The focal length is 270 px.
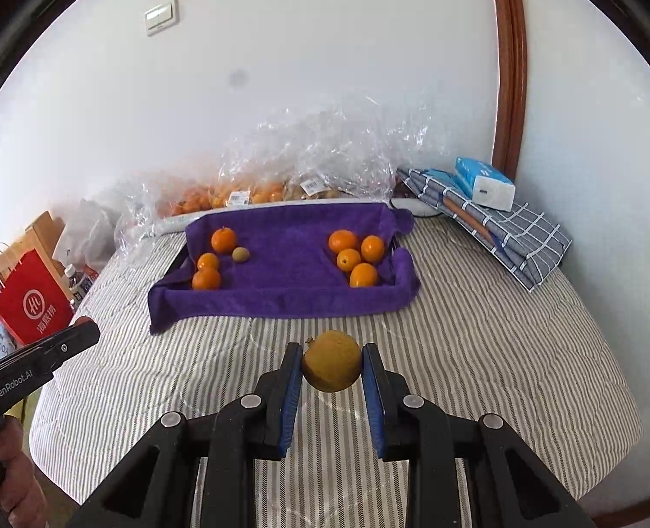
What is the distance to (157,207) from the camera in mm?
448

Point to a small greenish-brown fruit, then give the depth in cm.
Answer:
(241, 254), 37.8 cm

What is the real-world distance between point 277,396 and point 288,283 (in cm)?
27.1

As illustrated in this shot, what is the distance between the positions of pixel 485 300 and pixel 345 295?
0.19 meters

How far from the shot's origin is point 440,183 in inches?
15.91

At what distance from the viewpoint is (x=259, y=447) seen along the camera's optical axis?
58 mm

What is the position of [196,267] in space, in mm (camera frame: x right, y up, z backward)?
(-199, -3, -377)

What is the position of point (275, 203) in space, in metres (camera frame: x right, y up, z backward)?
(-0.090, 0.111, -0.471)

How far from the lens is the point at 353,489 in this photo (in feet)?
0.51

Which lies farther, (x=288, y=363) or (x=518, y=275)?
(x=518, y=275)

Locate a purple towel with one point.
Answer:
(284, 266)

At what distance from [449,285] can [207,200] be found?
515mm

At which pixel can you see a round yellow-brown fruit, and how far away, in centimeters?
(332,361), 10.4 centimeters

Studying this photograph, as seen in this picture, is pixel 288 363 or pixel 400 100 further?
pixel 400 100

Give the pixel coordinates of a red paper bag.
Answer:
(29, 305)

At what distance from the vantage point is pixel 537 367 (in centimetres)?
21.0

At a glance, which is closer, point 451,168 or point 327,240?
point 327,240

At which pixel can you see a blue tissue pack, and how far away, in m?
[484, 190], 0.405 m

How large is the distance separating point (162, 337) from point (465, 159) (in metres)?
0.64

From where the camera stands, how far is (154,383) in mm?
238

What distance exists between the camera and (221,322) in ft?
1.01

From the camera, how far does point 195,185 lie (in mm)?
578
